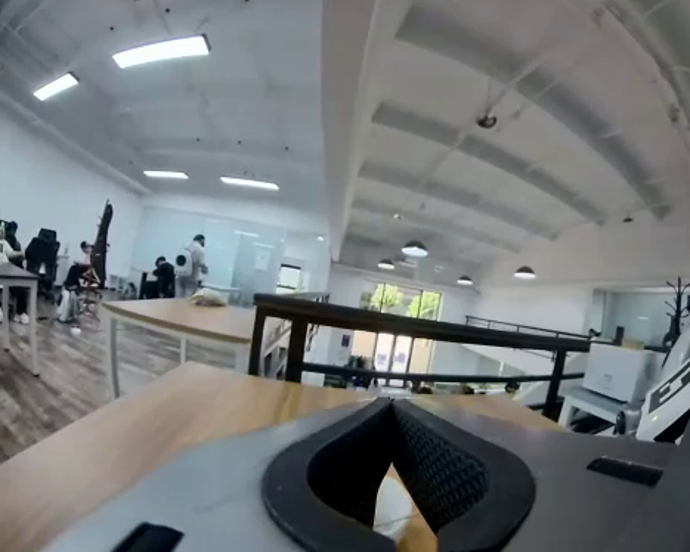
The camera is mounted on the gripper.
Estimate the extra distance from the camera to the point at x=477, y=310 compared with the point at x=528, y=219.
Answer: 6.4 feet
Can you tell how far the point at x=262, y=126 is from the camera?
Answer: 11.9 feet
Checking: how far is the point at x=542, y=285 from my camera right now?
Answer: 14.9 feet
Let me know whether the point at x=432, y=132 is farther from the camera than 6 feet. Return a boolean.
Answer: true
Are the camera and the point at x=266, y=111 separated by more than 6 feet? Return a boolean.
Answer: true
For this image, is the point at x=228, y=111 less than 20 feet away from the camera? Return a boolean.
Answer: true
